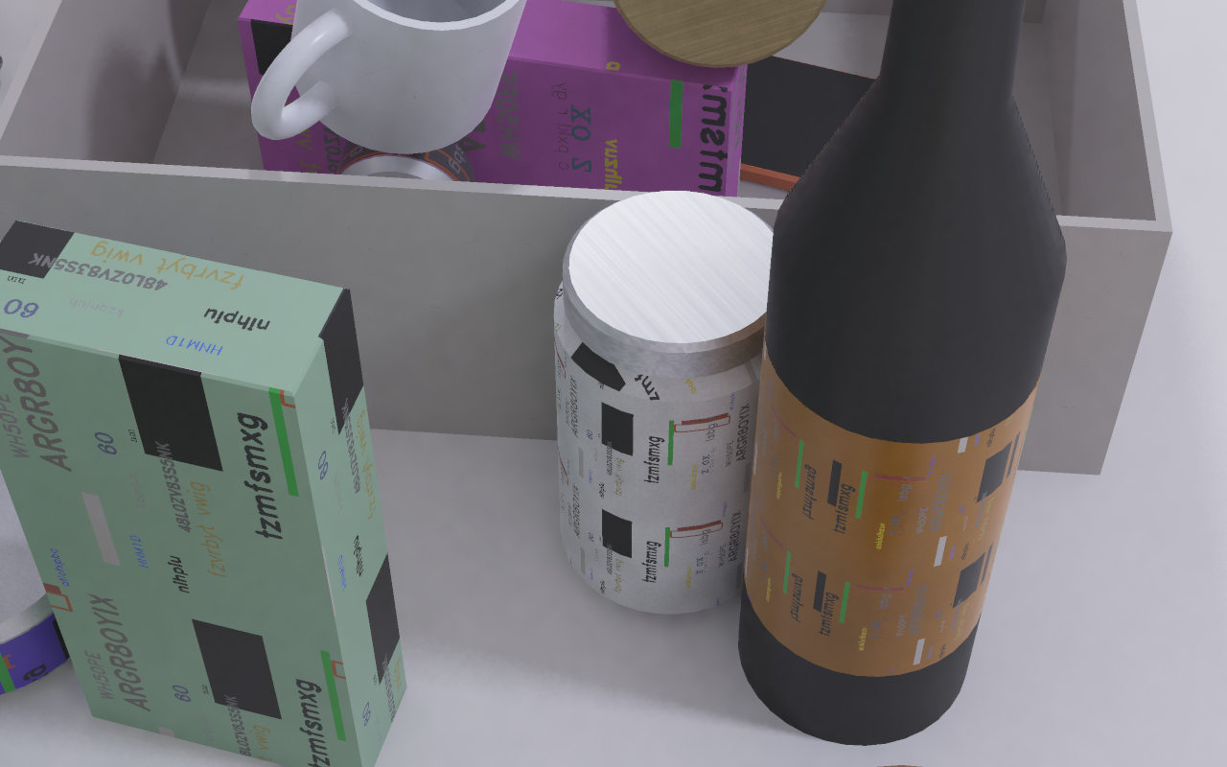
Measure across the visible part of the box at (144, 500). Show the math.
Actual span: about 10.1 cm
Endpoints: (20, 518), (375, 467)
Apparent span = sqrt((375 - 20)^2 + (518 - 467)^2) = 359 px
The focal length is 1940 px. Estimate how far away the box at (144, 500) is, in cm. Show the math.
Depth = focal length * actual span / apparent span = 1940 * 10.1 / 359 = 54.6 cm
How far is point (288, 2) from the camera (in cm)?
72.2
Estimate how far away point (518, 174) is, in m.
0.743
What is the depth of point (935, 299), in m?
0.473
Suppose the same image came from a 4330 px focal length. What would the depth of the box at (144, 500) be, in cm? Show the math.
Depth = focal length * actual span / apparent span = 4330 * 10.1 / 359 = 121.8 cm
